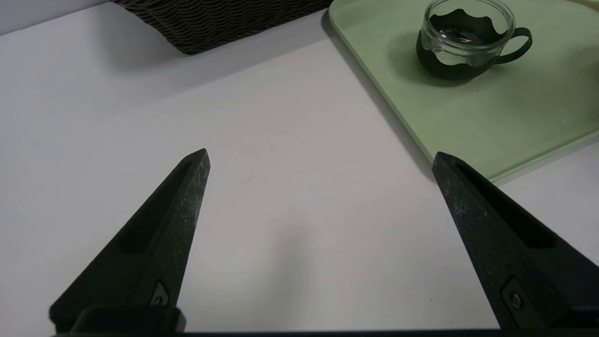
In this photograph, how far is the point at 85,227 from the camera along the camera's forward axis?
0.853 ft

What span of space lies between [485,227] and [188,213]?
0.091 metres

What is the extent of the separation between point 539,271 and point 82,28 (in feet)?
1.673

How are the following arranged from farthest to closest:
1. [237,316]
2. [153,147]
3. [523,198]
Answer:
[153,147]
[523,198]
[237,316]

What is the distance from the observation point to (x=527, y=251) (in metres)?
0.072

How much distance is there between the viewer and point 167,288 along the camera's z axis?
7.9cm

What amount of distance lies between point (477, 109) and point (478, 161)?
5.5 cm

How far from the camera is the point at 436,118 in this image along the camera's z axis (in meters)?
0.276

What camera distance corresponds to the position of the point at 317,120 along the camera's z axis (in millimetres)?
290

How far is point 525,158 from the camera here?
0.250m

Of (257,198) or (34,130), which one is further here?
(34,130)

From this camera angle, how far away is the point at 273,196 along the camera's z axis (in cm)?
25.8

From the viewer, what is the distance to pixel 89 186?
27.9 centimetres

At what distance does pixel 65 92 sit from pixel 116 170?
139 mm

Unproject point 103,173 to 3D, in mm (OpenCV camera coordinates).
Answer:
(-185, 3, 283)

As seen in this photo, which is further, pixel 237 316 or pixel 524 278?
pixel 237 316

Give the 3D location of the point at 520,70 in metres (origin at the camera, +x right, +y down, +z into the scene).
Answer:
(0.217, -0.098, 0.293)

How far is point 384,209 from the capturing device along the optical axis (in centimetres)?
24.4

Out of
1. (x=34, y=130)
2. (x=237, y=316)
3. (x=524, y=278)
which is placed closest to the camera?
(x=524, y=278)

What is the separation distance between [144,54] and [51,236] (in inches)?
8.68

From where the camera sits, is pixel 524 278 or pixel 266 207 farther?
pixel 266 207

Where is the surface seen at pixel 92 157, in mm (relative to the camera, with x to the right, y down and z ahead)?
(-202, -12, 293)

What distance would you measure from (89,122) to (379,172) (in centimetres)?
30.0
